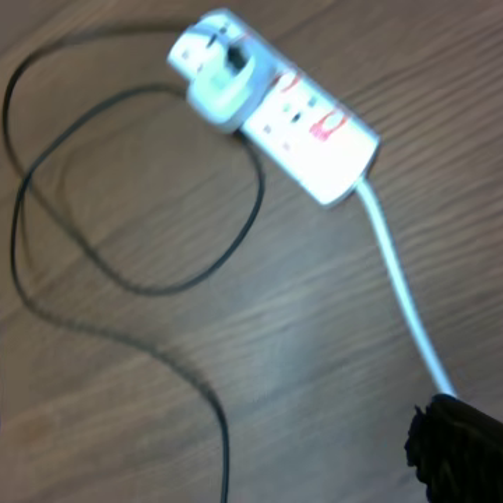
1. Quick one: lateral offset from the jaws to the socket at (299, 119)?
right by 7.6 centimetres
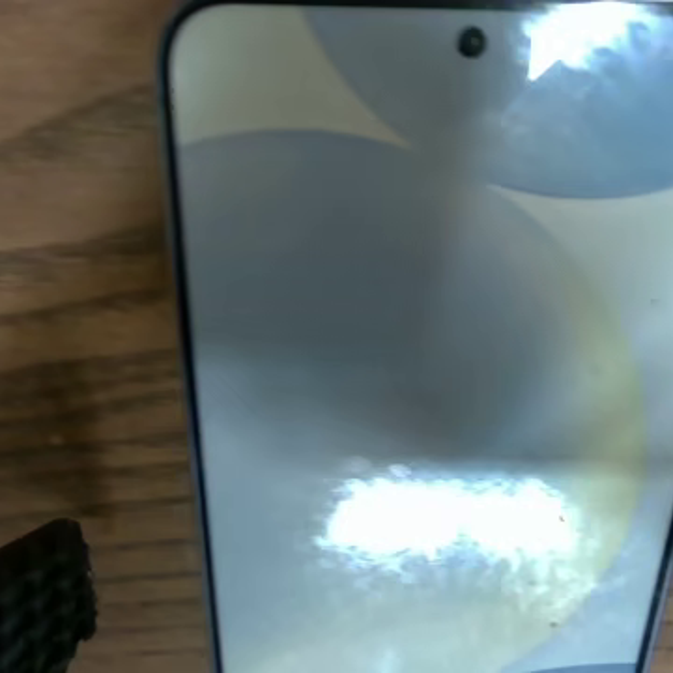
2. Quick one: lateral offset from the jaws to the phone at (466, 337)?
right by 1.3 centimetres
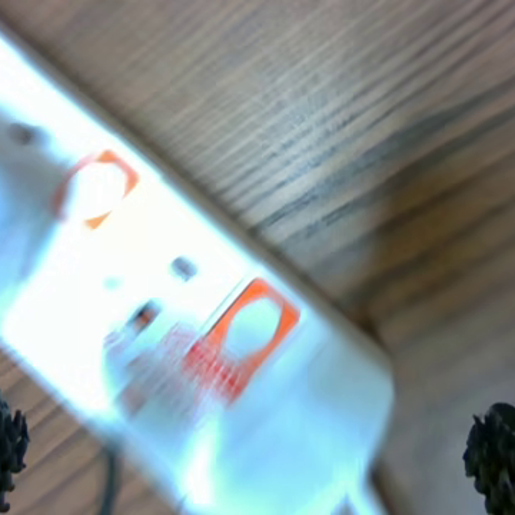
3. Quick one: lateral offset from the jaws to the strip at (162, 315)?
left by 2.6 centimetres
